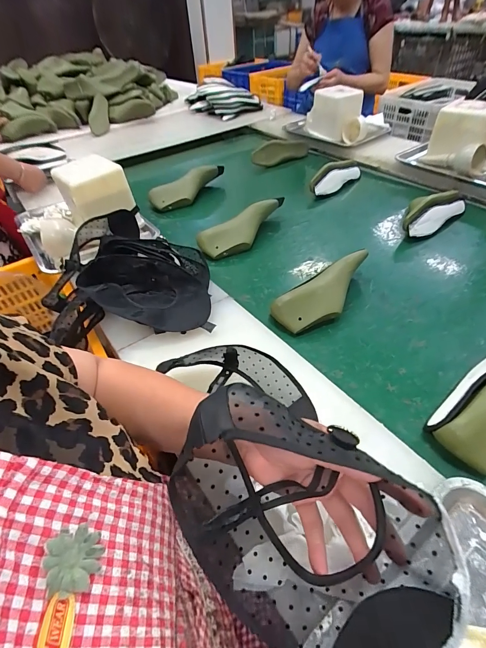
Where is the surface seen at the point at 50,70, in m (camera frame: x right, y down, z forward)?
(-1.221, -1.603, 2.086)

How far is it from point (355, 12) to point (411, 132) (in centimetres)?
84.8

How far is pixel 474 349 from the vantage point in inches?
24.10

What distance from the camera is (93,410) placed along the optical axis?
27.9 cm

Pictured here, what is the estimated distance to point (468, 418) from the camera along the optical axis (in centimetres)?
46.3

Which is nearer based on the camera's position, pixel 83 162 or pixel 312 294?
pixel 312 294

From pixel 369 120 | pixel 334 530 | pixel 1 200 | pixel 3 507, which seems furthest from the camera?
pixel 369 120

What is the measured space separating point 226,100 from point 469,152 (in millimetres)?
1323

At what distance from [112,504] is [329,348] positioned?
48.2 centimetres

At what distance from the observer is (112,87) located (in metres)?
1.815

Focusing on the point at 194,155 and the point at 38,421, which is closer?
the point at 38,421

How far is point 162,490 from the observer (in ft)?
0.969

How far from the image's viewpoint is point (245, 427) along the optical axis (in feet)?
0.811

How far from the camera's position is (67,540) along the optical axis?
0.672 feet

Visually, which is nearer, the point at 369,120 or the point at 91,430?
the point at 91,430

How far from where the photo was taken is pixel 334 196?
1.156 m

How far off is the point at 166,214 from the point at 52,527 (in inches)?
42.33

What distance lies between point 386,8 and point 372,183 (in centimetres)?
87.5

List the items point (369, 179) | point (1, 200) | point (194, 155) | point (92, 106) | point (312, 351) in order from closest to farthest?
1. point (312, 351)
2. point (1, 200)
3. point (369, 179)
4. point (194, 155)
5. point (92, 106)

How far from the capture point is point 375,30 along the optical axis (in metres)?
1.499

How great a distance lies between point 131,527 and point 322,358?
0.445m

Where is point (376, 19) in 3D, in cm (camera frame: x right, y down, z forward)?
(58.5, -133.5, 144.2)

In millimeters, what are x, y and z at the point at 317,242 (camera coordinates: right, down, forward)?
(206, -228, 917)
